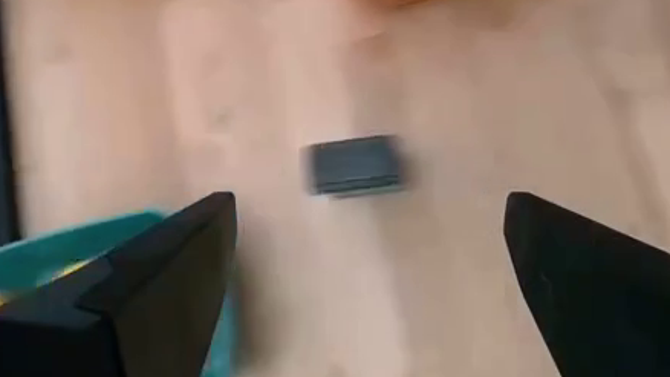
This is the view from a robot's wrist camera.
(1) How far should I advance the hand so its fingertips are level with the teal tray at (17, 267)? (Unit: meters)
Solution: 0.210 meters
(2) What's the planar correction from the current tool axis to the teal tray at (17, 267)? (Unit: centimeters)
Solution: Left: 23.8 centimeters, down: 16.1 centimeters
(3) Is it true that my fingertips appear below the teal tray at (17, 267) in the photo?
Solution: No
